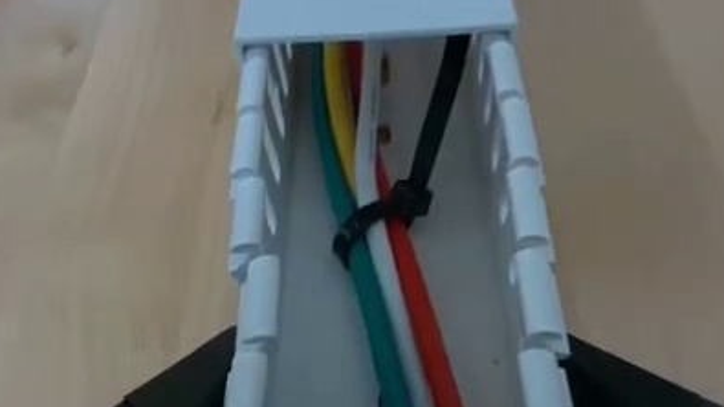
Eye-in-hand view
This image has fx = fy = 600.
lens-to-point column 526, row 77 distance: 17.3 cm
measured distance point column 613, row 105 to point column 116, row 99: 14.2 cm
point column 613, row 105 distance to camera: 16.6 cm
